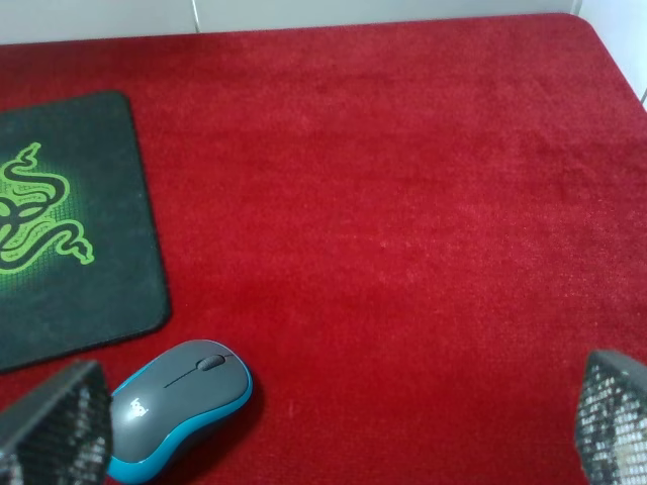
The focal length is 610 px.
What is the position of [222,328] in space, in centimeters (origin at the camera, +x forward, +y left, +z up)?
(41.7, 6.9, -5.8)

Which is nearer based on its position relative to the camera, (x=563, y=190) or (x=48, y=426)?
(x=48, y=426)

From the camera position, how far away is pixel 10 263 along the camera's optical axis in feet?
1.481

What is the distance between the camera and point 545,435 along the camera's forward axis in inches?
14.39

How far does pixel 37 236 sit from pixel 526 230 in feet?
1.204

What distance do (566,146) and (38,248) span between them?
429mm

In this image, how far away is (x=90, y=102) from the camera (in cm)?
57.2

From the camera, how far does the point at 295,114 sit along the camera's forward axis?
55.8 cm

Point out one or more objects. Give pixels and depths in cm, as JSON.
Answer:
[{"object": "mouse", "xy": [177, 405], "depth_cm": 34.6}]

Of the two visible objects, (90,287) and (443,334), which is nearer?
(443,334)

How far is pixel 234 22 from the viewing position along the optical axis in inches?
25.46

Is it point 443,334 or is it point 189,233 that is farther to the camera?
point 189,233

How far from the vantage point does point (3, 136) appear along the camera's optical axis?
1.778 ft

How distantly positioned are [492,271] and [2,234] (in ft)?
1.196

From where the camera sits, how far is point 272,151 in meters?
0.529

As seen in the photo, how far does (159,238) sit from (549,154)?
0.324 metres

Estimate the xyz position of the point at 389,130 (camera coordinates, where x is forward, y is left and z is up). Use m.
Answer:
(0.541, -0.056, 0.099)

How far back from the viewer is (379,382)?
38.9 cm
